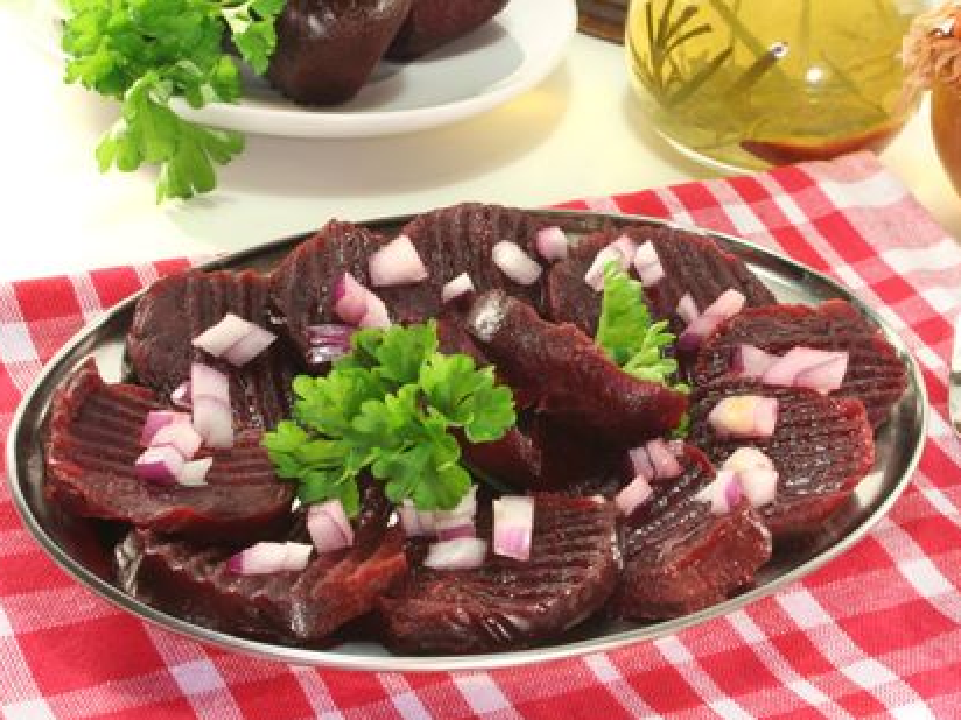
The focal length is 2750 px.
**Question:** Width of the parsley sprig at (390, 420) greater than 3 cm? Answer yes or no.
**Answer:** Yes

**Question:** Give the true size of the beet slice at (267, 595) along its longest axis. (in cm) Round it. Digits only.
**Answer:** 6

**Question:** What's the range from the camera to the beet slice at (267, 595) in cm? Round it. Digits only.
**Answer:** 55

